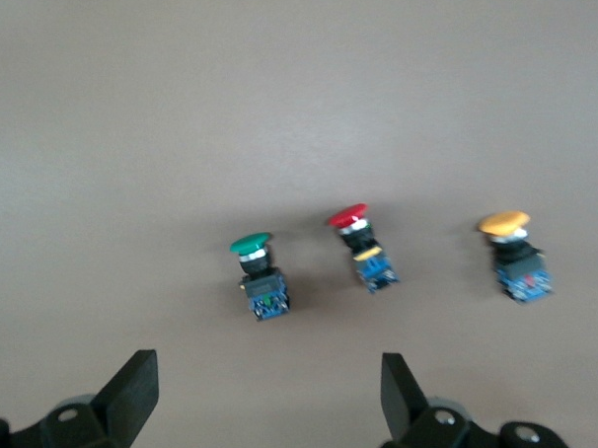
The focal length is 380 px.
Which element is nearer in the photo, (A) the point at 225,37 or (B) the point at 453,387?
(A) the point at 225,37

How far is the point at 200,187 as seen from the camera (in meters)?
0.377

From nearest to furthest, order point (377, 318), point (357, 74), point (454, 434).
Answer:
point (454, 434) < point (357, 74) < point (377, 318)

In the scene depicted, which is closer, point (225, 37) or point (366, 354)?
point (225, 37)

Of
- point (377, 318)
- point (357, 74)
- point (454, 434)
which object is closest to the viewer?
point (454, 434)

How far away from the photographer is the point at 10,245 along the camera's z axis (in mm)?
394

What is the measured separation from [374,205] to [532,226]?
15.3 cm

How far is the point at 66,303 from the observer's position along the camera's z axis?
0.400 meters

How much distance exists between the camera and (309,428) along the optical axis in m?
0.405

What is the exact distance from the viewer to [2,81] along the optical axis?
1.221ft

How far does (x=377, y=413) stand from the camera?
399 millimetres

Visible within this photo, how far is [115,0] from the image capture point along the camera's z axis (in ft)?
1.170

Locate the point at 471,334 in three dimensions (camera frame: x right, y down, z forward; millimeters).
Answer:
(174, 111, 383)

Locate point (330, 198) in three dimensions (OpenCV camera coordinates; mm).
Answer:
(30, -24, 372)

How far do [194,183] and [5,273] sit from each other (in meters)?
0.228

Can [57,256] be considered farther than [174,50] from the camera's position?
Yes

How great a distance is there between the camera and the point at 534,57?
0.346 meters

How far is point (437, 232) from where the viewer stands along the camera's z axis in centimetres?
37.1

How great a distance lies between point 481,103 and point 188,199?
294mm

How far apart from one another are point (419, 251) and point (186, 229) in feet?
0.762

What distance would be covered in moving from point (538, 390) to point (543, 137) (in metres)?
0.254

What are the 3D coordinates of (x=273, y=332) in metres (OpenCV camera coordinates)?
(-0.026, 0.111, 0.393)

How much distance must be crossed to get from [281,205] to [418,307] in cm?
17.1
